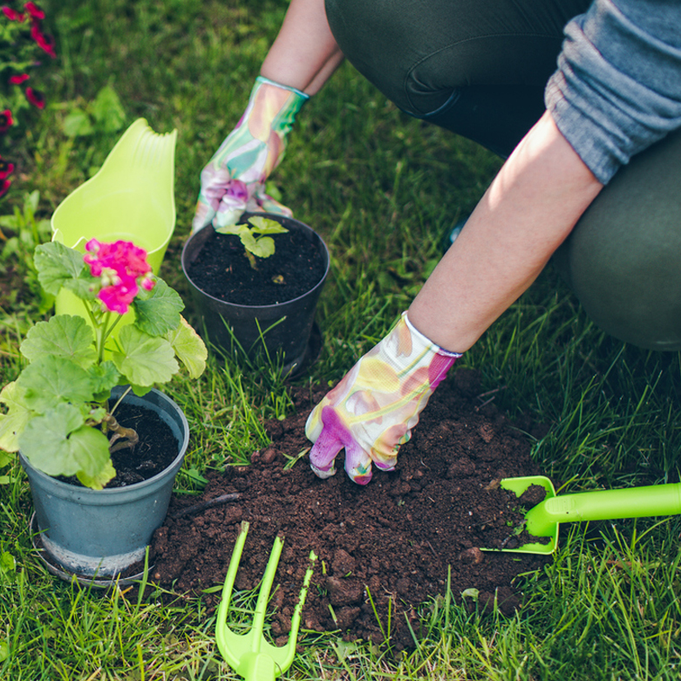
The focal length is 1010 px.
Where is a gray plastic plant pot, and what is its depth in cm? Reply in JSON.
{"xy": [106, 511], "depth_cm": 91.7}
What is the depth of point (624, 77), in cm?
82.6
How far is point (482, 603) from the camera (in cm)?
98.7
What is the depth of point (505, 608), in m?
0.981
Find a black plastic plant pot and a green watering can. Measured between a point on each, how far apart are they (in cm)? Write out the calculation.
Black plastic plant pot: pixel (260, 322), depth ≈ 110.2 cm
Green watering can: pixel (123, 203), depth ≈ 119.1 cm
Difference across the image ≈ 22.1 cm
Depth difference = 119.1 - 110.2 = 8.9 cm
Distance = sqrt(difference across the image^2 + depth difference^2) = sqrt(22.1^2 + 8.9^2) = 23.8 cm
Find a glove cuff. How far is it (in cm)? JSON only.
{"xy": [428, 340], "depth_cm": 96.6}
